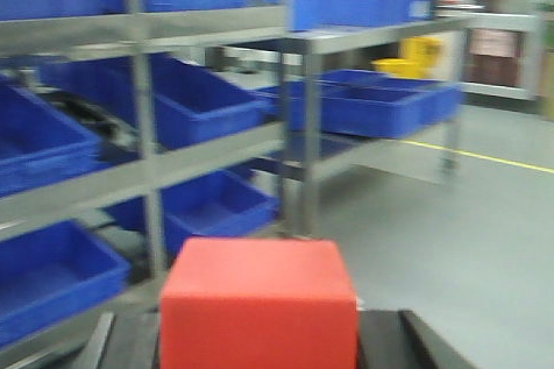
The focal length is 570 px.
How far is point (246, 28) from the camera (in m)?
1.98
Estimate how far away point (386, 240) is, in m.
2.52
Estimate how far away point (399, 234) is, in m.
2.56
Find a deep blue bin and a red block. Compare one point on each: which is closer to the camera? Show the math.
Deep blue bin: pixel (16, 286), depth ≈ 182.7 cm
Red block: pixel (260, 312), depth ≈ 9.1 cm
Depths: 9.1 < 182.7
Closer to the camera: red block
